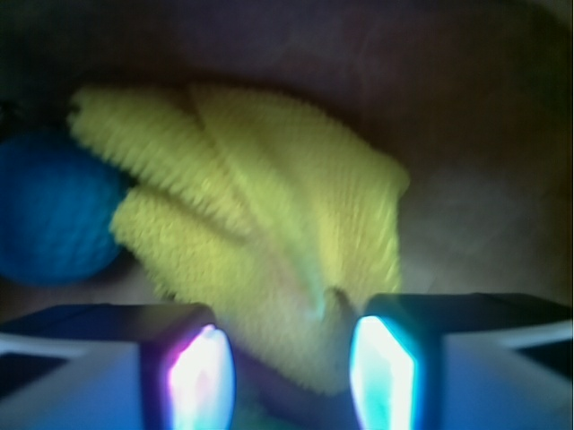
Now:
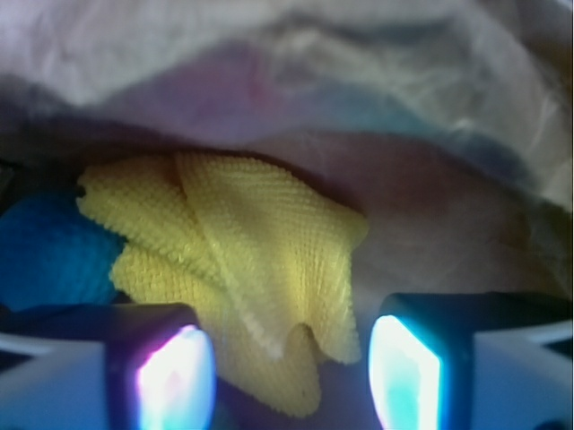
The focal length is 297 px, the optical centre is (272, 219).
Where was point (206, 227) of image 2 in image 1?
[230, 157]
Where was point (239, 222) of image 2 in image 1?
[268, 156]
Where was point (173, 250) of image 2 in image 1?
[189, 185]
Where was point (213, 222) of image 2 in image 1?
[237, 153]
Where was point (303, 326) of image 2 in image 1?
[334, 291]
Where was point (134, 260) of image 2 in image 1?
[139, 207]
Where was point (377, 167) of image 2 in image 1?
[429, 99]
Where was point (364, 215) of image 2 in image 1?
[404, 166]
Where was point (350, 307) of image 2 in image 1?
[396, 263]
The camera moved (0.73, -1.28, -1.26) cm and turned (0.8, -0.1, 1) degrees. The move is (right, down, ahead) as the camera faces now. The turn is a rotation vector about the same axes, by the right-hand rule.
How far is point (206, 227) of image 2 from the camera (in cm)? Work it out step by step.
In image 1: (230, 157)
Lens distortion: small
Without the rotation = (230, 157) rotated by (-0.8, 0.1, -1) degrees = (230, 162)
Disparity in y = 162 - 227 = -65 px
Pixels from centre = 162 - 219 = -57 px
Depth = (focal length * move down - pixels from centre * move ahead) / disparity = (297 * (-1.28) - (-57) * (-1.26)) / (-65) = (-380.16 - 71.82) / (-65) = -451.98 / (-65) = 7.0 cm
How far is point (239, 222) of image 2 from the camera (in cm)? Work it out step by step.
In image 1: (268, 156)
Lens distortion: small
Without the rotation = (268, 156) rotated by (-0.8, 0.1, -1) degrees = (267, 160)
Disparity in y = 160 - 222 = -62 px
Pixels from centre = 160 - 219 = -59 px
Depth = (focal length * move down - pixels from centre * move ahead) / disparity = (297 * (-1.28) - (-59) * (-1.26)) / (-62) = (-380.16 - 74.34) / (-62) = -454.5 / (-62) = 7.3 cm
